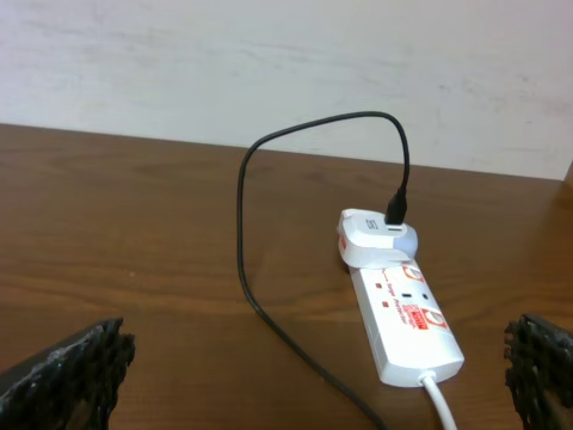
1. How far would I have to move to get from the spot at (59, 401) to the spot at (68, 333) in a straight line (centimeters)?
Around 24.4 centimeters, point to point.
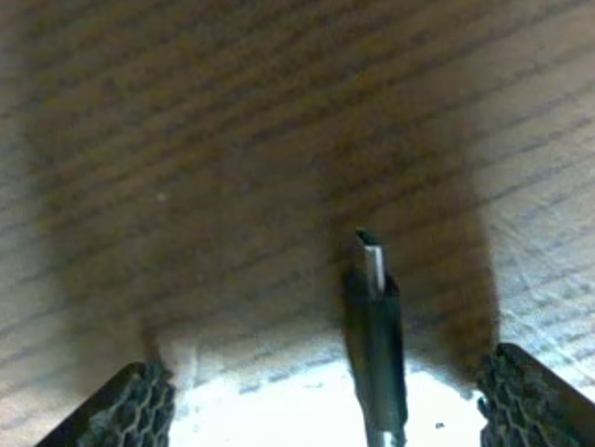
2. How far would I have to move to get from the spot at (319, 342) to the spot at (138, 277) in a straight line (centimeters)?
Around 3.0 centimeters, point to point.
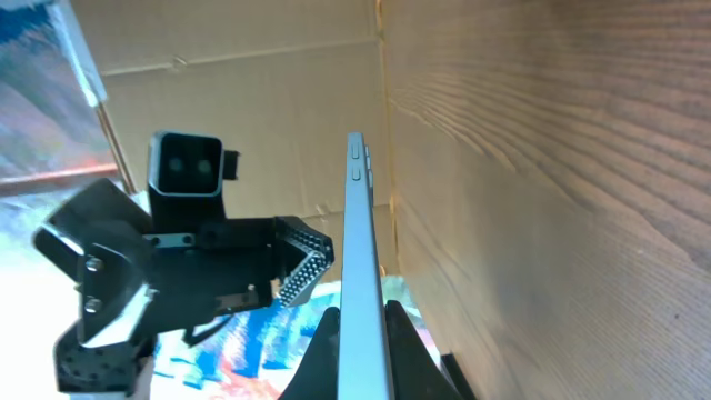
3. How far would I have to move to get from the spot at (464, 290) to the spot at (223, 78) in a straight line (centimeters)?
Around 61.6 centimeters, point to point.
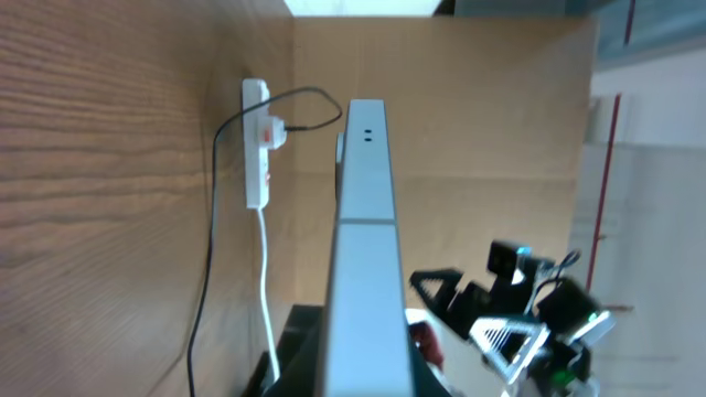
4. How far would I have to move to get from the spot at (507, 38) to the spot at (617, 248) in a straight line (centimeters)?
Around 300.5 centimeters, point to point.
